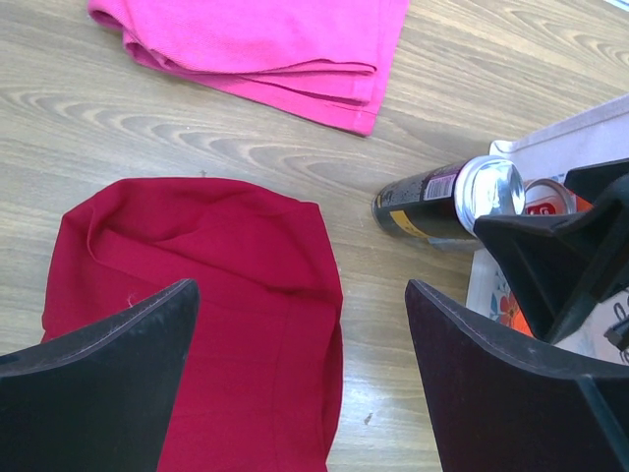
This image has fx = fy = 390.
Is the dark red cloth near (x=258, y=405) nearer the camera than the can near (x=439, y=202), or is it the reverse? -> the can
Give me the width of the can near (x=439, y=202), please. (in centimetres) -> 5.5 cm
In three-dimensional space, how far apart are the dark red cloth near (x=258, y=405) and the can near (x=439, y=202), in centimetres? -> 21.3 cm
